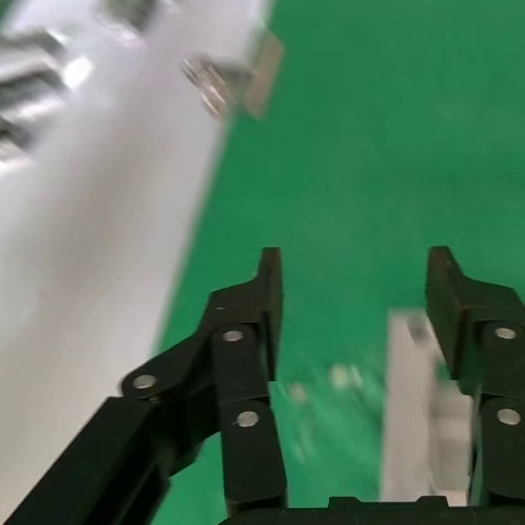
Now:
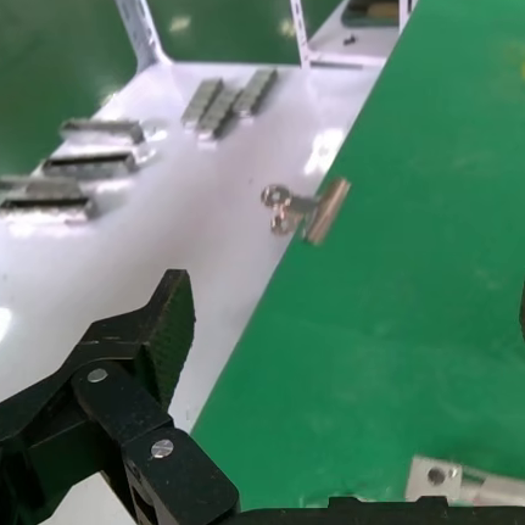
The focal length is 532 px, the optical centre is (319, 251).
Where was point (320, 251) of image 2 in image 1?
[263, 122]
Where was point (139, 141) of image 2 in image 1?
[53, 51]
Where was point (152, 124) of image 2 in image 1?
[62, 28]
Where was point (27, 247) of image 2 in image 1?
out of view
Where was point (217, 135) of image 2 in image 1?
[139, 27]
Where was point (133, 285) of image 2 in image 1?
[81, 207]
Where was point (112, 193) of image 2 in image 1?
[39, 114]
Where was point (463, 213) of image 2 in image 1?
[411, 46]
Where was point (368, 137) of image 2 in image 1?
out of view
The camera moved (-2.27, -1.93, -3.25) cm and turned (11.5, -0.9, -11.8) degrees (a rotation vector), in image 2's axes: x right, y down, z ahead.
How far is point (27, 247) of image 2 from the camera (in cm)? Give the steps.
Match in image 1: out of view, so can't triangulate
Estimated depth ≈ 59.9 cm
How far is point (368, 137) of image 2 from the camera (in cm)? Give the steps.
Match in image 1: out of view, so can't triangulate
Estimated depth ≈ 48.2 cm
